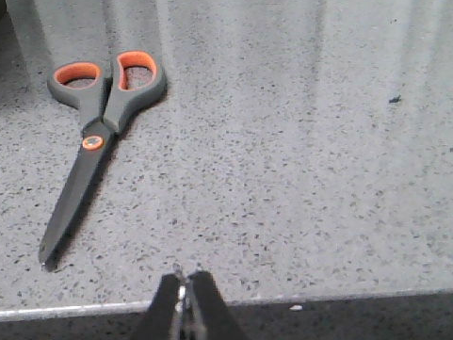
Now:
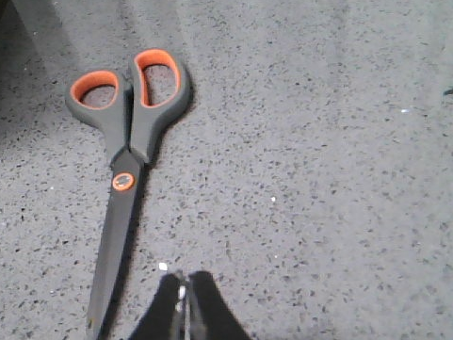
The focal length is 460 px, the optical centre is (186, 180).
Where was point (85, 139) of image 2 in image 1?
[61, 115]
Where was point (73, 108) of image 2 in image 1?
[54, 88]
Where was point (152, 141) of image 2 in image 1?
[124, 116]
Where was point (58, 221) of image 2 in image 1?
[25, 174]
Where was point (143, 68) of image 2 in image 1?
[124, 66]
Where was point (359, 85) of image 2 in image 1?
[316, 91]
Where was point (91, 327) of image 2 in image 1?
[43, 253]
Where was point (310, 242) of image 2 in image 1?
[259, 199]
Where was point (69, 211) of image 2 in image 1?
[36, 166]
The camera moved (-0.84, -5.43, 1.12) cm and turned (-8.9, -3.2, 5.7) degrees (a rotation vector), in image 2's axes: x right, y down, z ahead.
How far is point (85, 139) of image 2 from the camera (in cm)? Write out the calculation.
In image 1: (61, 115)
Lens distortion: small
With the camera's turn undone = (61, 115) rotated by (8.9, 3.2, -5.7) degrees = (75, 53)
Disparity in y = 53 - 139 = -86 px
Pixels from centre = 53 - 180 = -127 px
Depth = (focal length × move down - pixels from centre × move ahead) / disparity = (460 × (-5.43) - (-127) × 1.12) / (-86) = (-2497.8 - (-142.24)) / (-86) = -2355.56 / (-86) = 27.4 cm
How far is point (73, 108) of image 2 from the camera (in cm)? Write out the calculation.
In image 1: (54, 88)
Lens distortion: small
With the camera's turn undone = (54, 88) rotated by (8.9, 3.2, -5.7) degrees = (64, 26)
Disparity in y = 26 - 108 = -82 px
Pixels from centre = 26 - 180 = -154 px
Depth = (focal length × move down - pixels from centre × move ahead) / disparity = (460 × (-5.43) - (-154) × 1.12) / (-82) = (-2497.8 - (-172.48)) / (-82) = -2325.32 / (-82) = 28.4 cm
